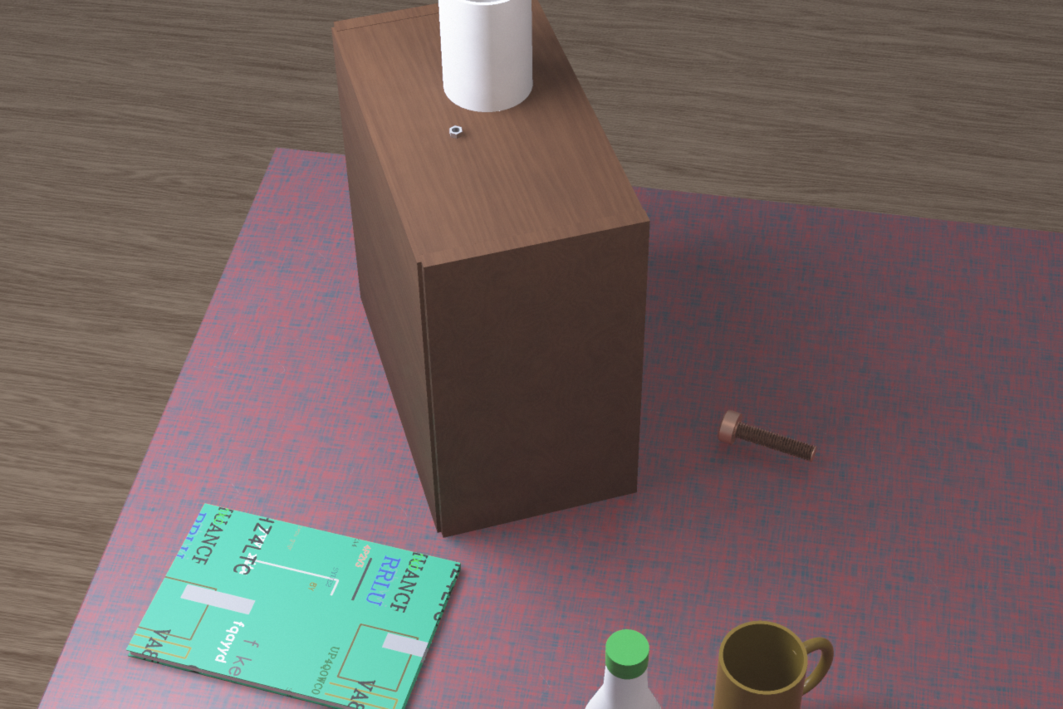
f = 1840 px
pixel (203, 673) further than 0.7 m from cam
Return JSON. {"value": true}
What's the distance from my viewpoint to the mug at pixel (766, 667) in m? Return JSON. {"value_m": 1.48}
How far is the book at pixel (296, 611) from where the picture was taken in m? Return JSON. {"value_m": 1.56}
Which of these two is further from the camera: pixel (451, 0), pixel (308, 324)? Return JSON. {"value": "pixel (308, 324)"}
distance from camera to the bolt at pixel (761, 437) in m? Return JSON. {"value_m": 1.68}
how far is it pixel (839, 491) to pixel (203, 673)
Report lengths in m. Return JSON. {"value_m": 0.58}
